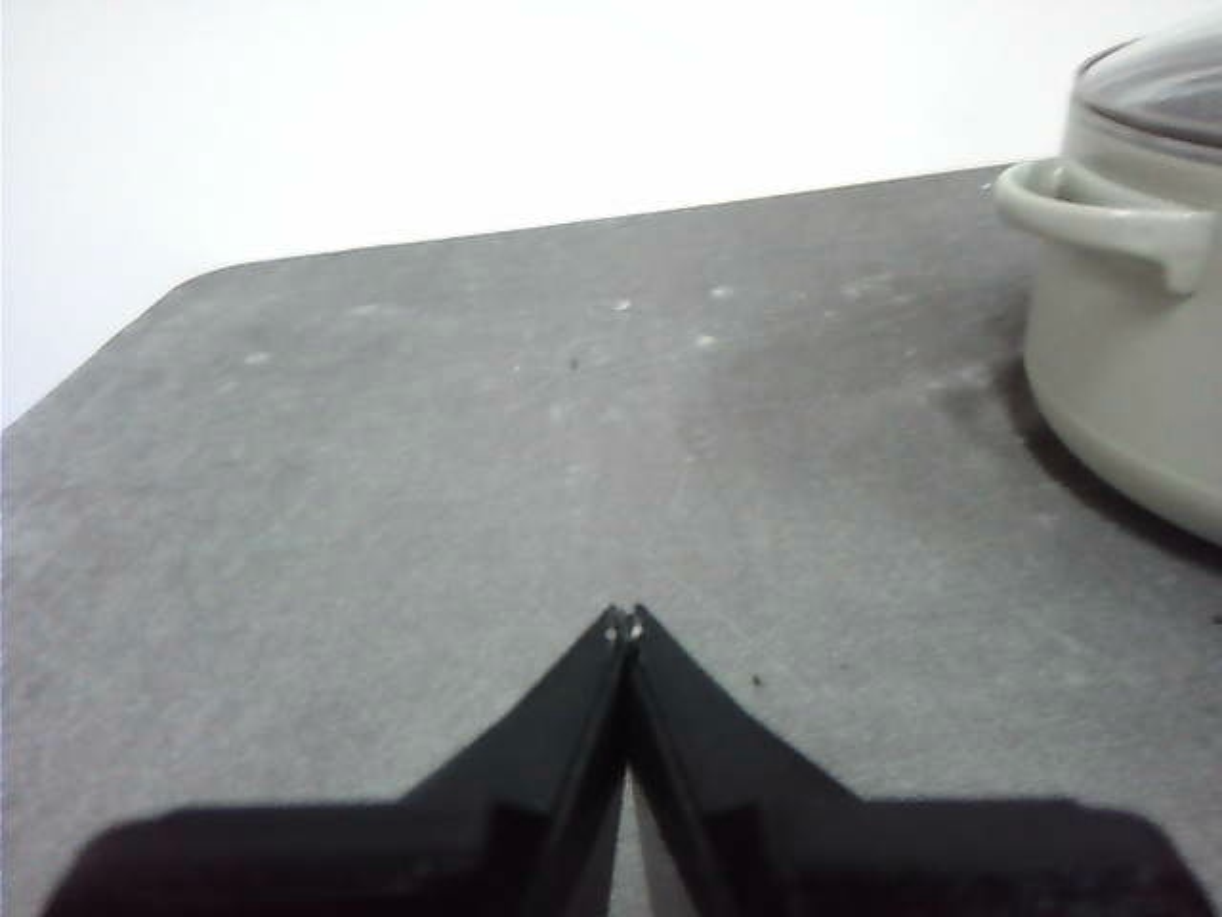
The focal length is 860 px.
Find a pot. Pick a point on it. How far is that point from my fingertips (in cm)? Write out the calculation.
Where the fingertips would meet: pixel (632, 668), depth ≈ 12.3 cm
Pot: pixel (1146, 327), depth ≈ 27.3 cm
Forward = object depth - fingertip depth = 27.3 - 12.3 = 15.0 cm
Right of the fingertips ≈ 16.2 cm
Down from the fingertips ≈ -7.1 cm
Straight-line distance = √(forward² + right² + down²) = √(15.0² + 16.2² + (-7.1)²) = 23.2 cm
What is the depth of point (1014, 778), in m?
0.24
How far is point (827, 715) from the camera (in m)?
0.26
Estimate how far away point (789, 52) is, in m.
0.67
